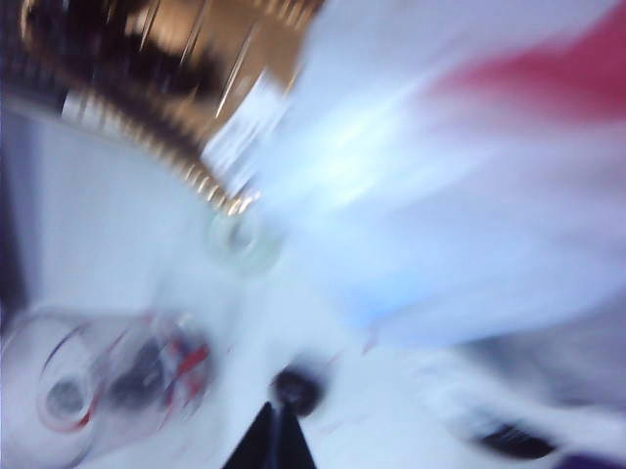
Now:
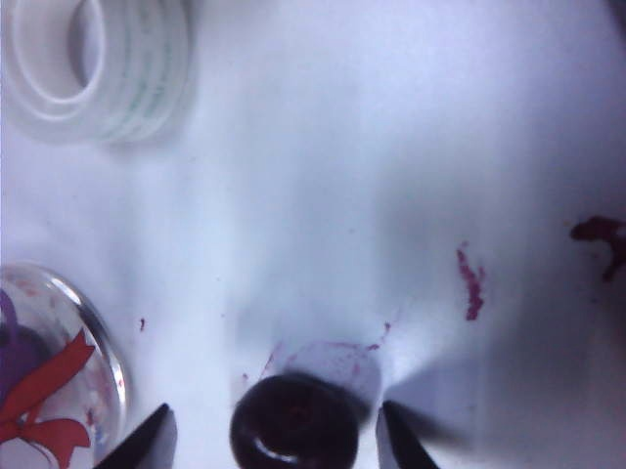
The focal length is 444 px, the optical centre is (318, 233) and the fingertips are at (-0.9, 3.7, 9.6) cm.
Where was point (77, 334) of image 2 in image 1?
[200, 346]
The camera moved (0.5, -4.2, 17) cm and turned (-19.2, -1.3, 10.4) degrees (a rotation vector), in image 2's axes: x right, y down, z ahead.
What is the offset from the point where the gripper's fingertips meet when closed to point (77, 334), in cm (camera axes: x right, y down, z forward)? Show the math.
In image 1: (200, 346)
Lens distortion: small
With the camera's turn undone = (200, 346) rotated by (19.2, 1.3, -10.4) degrees = (223, 213)
Parallax in x = 223 − 77 = 146 px
Pixels from centre = 223 − 318 = -95 px
Depth = (focal length × move right − pixels from centre × move ahead) ÷ parallax = (444 × 0.5 − (-95) × 17) ÷ 146 = (222 − (-1615)) ÷ 146 = 1837 ÷ 146 = 12.6 cm
Right of the camera = (x − centre x) × depth ÷ focal length = (77 − 318) × 12.6 ÷ 444 = -6.8 cm
Down from the camera = (y − centre y) × depth ÷ focal length = (334 − 233) × 12.6 ÷ 444 = 2.9 cm
Offset = (right, down, depth) − fingertips = (-6.8, 2.9, 12.6) − (-0.9, 3.7, 9.6) = (-5.9, -0.8, 3.0) cm
Would closing now pinch that exact spot? no
